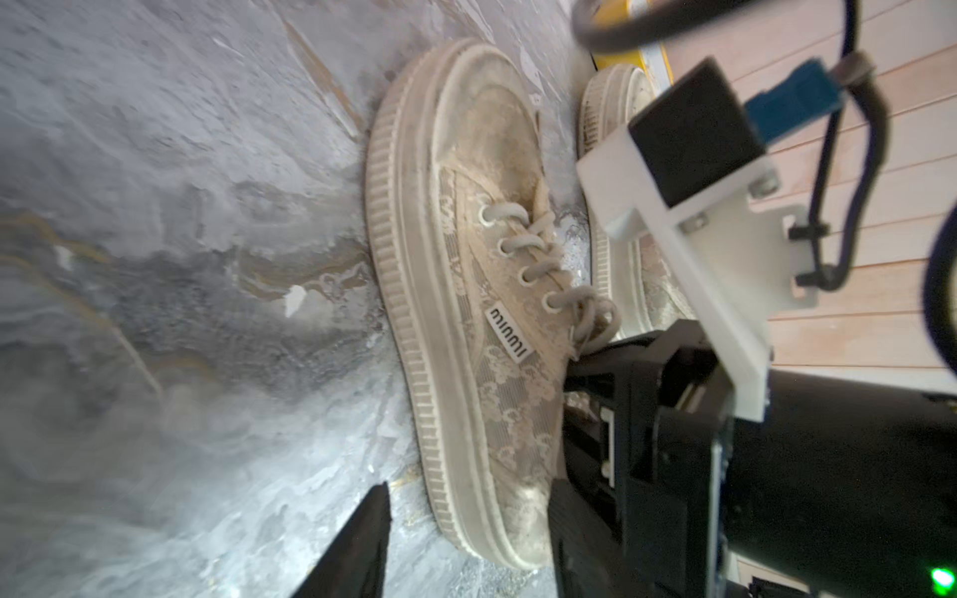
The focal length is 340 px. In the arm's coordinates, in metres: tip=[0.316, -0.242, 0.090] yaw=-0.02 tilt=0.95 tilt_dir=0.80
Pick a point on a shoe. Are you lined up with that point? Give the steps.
Shoe: at (466, 289)
Going straight down, the gripper lands at: (354, 449)
Offset right in the picture ~ 0.023 m
Offset up in the picture ~ 0.062 m
Picture right, in the arm's axes = (cos(yaw), sin(yaw)) = (cos(-0.02), sin(-0.02)) = (1.000, -0.020)
Picture up, in the arm's axes = (-sin(yaw), cos(yaw)) = (0.020, 1.000)
Move = offset right * picture right + offset up * picture up = 0.023 * (1.000, -0.020) + 0.062 * (0.020, 1.000) = (0.024, 0.062) m
Goal = tip + move = (0.316, -0.242) + (0.024, 0.062) = (0.340, -0.180) m
Length of the move = sqrt(0.024**2 + 0.062**2) = 0.066 m
Lined up (within 0.02 m)? 0.066 >= 0.02, so no
